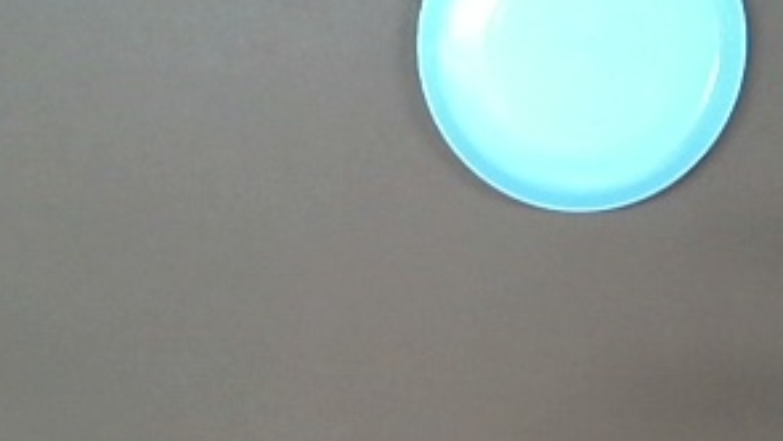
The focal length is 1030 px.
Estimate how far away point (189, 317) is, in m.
0.642
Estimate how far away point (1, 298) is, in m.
0.646
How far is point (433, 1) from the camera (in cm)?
58.0
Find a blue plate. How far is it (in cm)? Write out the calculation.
Pixel: (585, 17)
Endpoints: (418, 43), (744, 43)
Span in pixels = 744 − 418 = 326 px
Real span ≈ 18.5 cm
Distance from the camera = focal length × real span / span in pixels = 1030 × 18.5 / 326 = 58.5 cm
